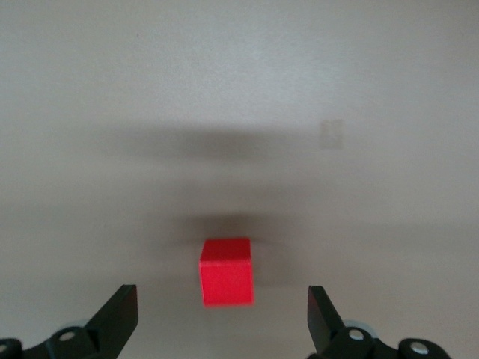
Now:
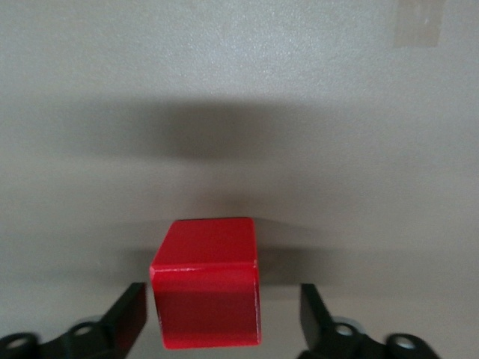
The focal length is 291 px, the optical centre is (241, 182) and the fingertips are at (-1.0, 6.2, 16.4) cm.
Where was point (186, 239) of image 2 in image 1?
[214, 248]
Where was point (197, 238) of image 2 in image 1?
[220, 247]
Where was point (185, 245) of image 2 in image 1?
[214, 251]
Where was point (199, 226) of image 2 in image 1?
[220, 240]
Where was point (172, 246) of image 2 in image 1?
[208, 251]
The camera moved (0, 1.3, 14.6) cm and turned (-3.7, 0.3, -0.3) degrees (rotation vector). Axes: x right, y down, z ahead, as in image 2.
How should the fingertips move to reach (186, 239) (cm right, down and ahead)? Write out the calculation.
Same point in image 1: (214, 248)
Lens distortion: small
Without the rotation = (214, 248) rotated by (3.7, -0.3, 0.3) degrees = (213, 228)
Shift in x = 213 - 186 = 27 px
Pixels from centre = 213 - 241 = -28 px
Depth = (focal length * move right - pixels from centre * move ahead) / shift = (291 * 0 - (-28) * 14.6) / 27 = (0 - (-408.8)) / 27 = 408.8 / 27 = 15.1 cm
Right of the camera = (x - centre x) * depth / focal length = (186 - 241) * 15.1 / 291 = -2.9 cm
Down from the camera = (y - centre y) * depth / focal length = (239 - 182) * 15.1 / 291 = 3.0 cm
Offset = (right, down, depth) - fingertips = (-2.9, 3.0, 15.1) - (-1.0, 6.2, 16.4) = (-1.9, -3.2, -1.3) cm
Between the fingers? no
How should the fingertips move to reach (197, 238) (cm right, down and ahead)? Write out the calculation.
Same point in image 1: (220, 247)
Lens distortion: small
Without the rotation = (220, 247) rotated by (3.7, -0.3, 0.3) degrees = (218, 227)
Shift in x = 218 - 197 = 21 px
Pixels from centre = 218 - 241 = -23 px
Depth = (focal length * move right - pixels from centre * move ahead) / shift = (291 * 0 - (-23) * 14.6) / 21 = (0 - (-335.8)) / 21 = 335.8 / 21 = 16.0 cm
Right of the camera = (x - centre x) * depth / focal length = (197 - 241) * 16.0 / 291 = -2.4 cm
Down from the camera = (y - centre y) * depth / focal length = (238 - 182) * 16.0 / 291 = 3.1 cm
Offset = (right, down, depth) - fingertips = (-2.4, 3.1, 16.0) - (-1.0, 6.2, 16.4) = (-1.4, -3.1, -0.4) cm
Between the fingers? no
